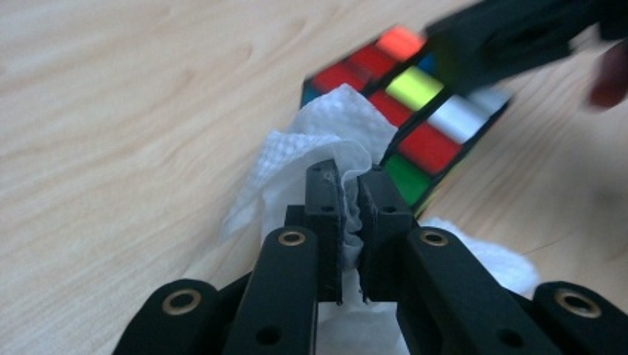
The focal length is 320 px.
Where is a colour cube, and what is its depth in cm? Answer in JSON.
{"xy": [442, 119], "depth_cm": 10.5}
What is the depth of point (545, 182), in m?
0.171
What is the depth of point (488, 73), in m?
0.104
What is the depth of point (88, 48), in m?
0.186
